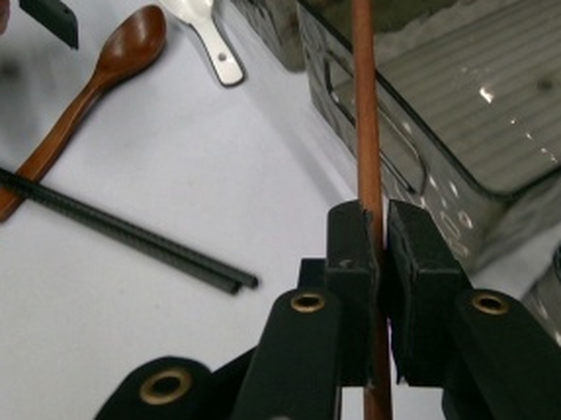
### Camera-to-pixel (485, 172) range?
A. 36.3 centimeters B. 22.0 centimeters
B. 22.0 centimeters

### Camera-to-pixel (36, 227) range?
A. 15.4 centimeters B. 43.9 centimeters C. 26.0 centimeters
C. 26.0 centimeters

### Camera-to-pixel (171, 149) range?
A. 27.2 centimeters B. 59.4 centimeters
A. 27.2 centimeters

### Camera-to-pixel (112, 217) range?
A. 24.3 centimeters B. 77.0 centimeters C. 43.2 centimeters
A. 24.3 centimeters

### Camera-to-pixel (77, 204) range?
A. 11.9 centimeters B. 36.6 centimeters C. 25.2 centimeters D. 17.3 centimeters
C. 25.2 centimeters

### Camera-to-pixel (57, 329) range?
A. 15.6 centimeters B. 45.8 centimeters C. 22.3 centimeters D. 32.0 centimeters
C. 22.3 centimeters

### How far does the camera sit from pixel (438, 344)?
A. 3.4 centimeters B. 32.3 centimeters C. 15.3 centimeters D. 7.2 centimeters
D. 7.2 centimeters

